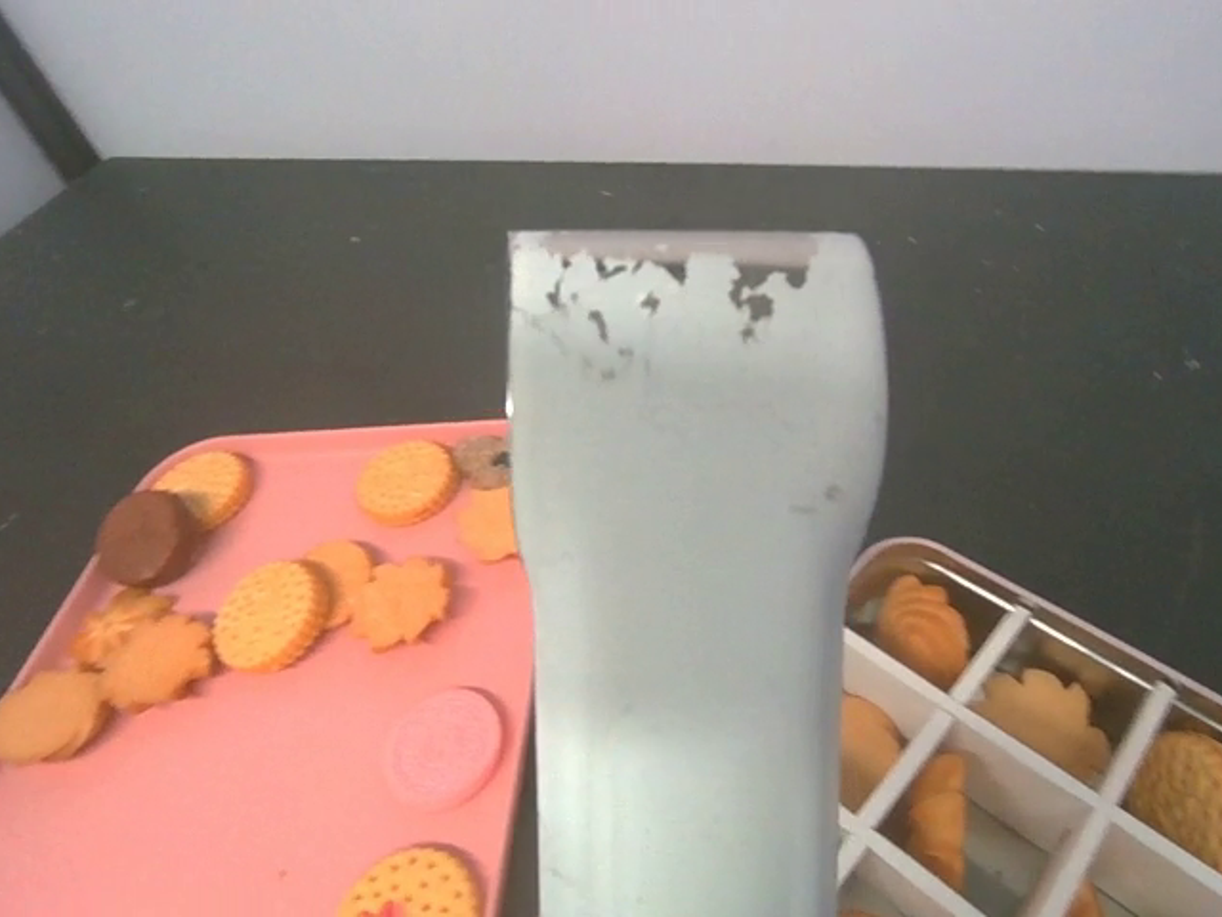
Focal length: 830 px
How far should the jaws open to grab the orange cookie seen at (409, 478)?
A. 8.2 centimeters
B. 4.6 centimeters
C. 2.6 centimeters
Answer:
B
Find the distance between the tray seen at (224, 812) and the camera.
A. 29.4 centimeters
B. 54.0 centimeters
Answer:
A
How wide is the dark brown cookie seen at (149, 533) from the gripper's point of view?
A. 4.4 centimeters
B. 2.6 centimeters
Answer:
A
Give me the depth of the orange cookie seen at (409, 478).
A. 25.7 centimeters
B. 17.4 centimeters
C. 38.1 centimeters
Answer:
C
